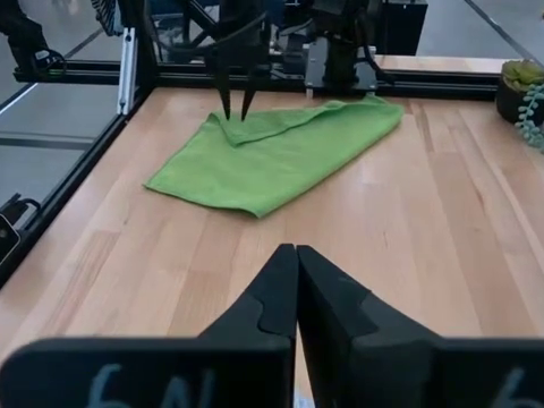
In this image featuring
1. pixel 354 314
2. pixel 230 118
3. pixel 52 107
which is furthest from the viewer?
pixel 52 107

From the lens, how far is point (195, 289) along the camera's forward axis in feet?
1.195

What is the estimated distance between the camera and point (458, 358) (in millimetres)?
35

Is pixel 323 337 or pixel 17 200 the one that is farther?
pixel 17 200

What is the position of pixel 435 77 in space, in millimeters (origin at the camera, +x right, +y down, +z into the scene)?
(300, -232, 678)

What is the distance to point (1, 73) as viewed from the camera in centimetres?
277.2

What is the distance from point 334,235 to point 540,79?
1.345 ft

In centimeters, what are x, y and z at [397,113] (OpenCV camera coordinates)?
(20.2, -14.5, 59.7)

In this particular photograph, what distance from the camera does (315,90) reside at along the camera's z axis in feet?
2.148

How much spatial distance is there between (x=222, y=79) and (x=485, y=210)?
0.372 m

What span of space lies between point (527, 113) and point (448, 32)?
304.7 cm

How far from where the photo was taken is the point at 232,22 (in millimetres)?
446

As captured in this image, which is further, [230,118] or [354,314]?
[230,118]

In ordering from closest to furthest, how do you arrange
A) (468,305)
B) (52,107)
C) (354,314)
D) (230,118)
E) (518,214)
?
1. (354,314)
2. (468,305)
3. (518,214)
4. (230,118)
5. (52,107)

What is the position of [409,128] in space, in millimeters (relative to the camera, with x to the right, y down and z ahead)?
(217, -119, 583)

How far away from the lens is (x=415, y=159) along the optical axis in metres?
0.526

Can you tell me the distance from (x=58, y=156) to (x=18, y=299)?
1.902 m

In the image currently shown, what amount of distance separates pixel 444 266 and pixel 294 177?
0.678ft

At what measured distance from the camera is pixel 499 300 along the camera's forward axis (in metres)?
0.356

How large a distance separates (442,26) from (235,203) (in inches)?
136.10

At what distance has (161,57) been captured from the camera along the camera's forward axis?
0.691 meters

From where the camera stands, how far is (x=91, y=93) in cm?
253.1

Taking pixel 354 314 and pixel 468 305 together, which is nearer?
pixel 354 314
